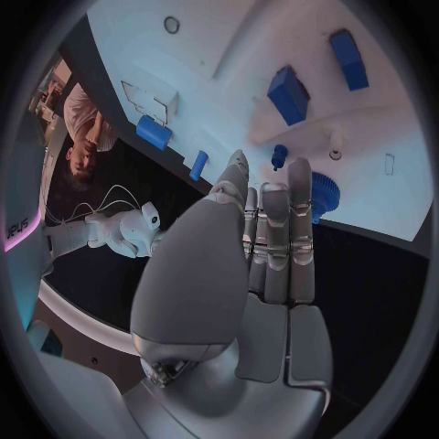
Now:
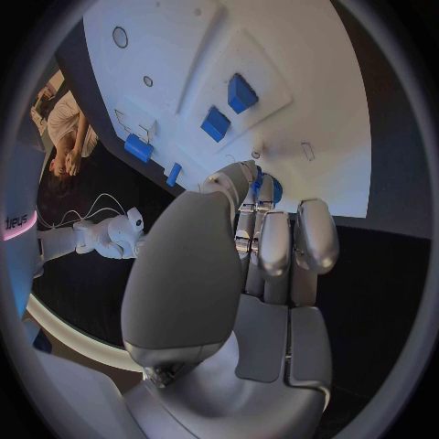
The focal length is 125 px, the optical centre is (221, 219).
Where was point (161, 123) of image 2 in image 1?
[185, 97]
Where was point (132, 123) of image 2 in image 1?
[144, 98]
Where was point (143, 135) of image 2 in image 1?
[159, 115]
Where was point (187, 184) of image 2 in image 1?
[212, 177]
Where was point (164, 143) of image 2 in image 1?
[186, 125]
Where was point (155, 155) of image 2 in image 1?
[174, 142]
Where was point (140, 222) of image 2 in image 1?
[156, 219]
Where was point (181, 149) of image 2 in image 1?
[210, 134]
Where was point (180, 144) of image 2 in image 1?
[210, 126]
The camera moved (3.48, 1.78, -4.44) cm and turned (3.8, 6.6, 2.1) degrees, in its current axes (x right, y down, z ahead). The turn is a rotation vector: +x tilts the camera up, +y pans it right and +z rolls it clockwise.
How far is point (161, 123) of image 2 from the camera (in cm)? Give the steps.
Match in image 1: (185, 97)
Lens distortion: too large to triangulate
Estimated depth ≈ 15.4 cm
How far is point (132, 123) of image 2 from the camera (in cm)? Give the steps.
Match in image 1: (144, 98)
Lens distortion: too large to triangulate
Estimated depth ≈ 14.1 cm
